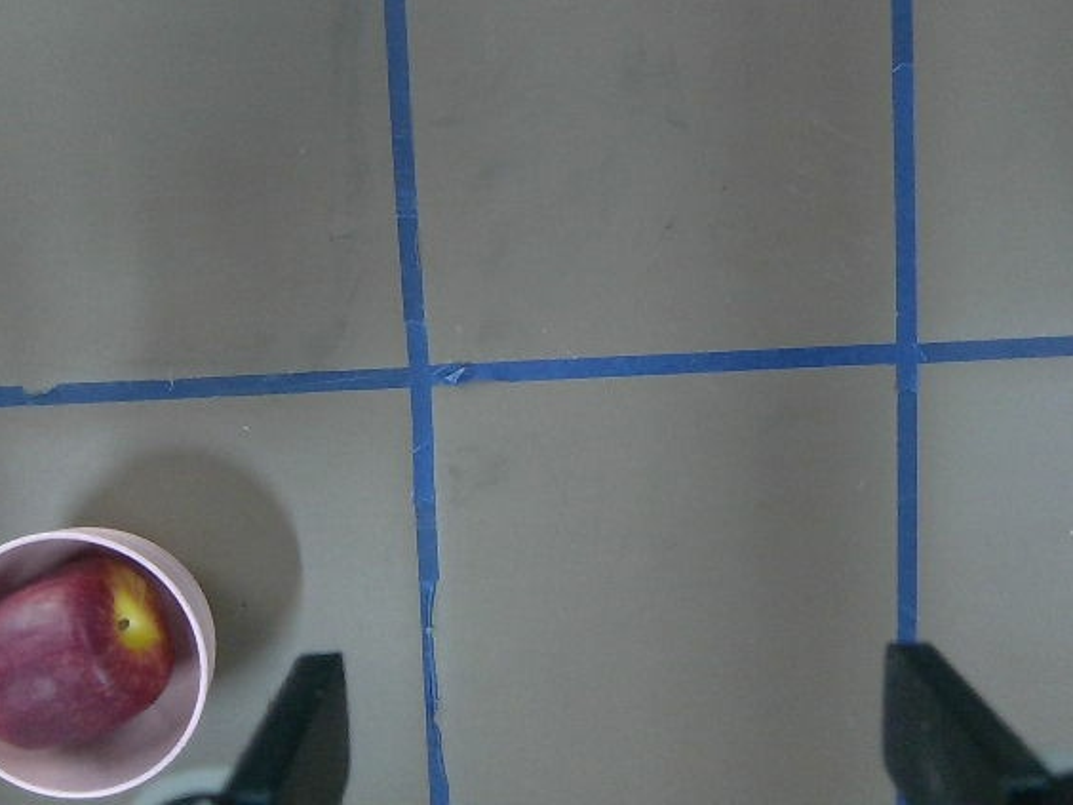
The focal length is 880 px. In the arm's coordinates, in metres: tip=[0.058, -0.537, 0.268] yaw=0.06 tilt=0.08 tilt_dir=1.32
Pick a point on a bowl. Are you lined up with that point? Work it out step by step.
Bowl: at (124, 758)
Spot straight below the gripper: (561, 455)
Error right in the picture ≈ -0.200 m
Error up in the picture ≈ -0.125 m
Picture right, in the arm's axes = (cos(yaw), sin(yaw)) = (cos(0.06), sin(0.06)) = (0.998, 0.060)
Picture up, in the arm's axes = (-sin(yaw), cos(yaw)) = (-0.060, 0.998)
Move = error right × picture right + error up × picture up = -0.200 × (0.998, 0.060) + (-0.125) × (-0.060, 0.998) = (-0.192, -0.137) m
Goal = tip + move = (0.058, -0.537) + (-0.192, -0.137) = (-0.134, -0.674) m
Distance to move = √((-0.192)² + (-0.137)²) = 0.236 m
Lined up (within 0.02 m)? 0.236 ≥ 0.02, so no
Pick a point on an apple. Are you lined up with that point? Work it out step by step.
Apple: at (69, 657)
Spot straight below the gripper: (561, 455)
Error right in the picture ≈ -0.207 m
Error up in the picture ≈ -0.069 m
Picture right, in the arm's axes = (cos(yaw), sin(yaw)) = (cos(0.06), sin(0.06)) = (0.998, 0.060)
Picture up, in the arm's axes = (-sin(yaw), cos(yaw)) = (-0.060, 0.998)
Move = error right × picture right + error up × picture up = -0.207 × (0.998, 0.060) + (-0.069) × (-0.060, 0.998) = (-0.202, -0.081) m
Goal = tip + move = (0.058, -0.537) + (-0.202, -0.081) = (-0.144, -0.618) m
Distance to move = √((-0.202)² + (-0.081)²) = 0.218 m
Lined up (within 0.02 m)? 0.218 ≥ 0.02, so no
